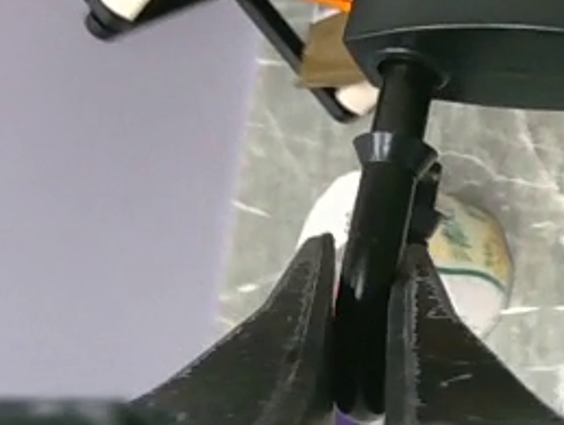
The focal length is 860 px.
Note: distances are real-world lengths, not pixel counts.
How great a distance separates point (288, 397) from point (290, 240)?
65.7 cm

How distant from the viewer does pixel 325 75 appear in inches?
26.36

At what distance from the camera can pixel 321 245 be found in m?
0.140

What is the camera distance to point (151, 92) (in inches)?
32.08

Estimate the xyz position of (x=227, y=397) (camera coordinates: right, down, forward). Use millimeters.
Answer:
(-5, 18, 84)

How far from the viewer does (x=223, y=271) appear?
81.9cm

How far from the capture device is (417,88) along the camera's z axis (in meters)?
0.132

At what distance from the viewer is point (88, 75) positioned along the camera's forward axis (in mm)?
779

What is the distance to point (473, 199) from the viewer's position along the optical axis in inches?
22.62

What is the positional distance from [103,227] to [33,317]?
0.310 ft

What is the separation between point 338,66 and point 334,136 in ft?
0.279

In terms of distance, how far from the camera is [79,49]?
0.778m

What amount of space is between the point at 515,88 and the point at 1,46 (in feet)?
2.199

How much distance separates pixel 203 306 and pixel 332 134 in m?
0.206

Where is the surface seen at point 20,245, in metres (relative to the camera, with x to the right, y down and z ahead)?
(-0.207, 0.025, 0.724)

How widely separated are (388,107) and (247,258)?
662 millimetres

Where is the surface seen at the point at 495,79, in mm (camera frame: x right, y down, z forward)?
(34, -21, 132)

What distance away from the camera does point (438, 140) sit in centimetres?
61.9
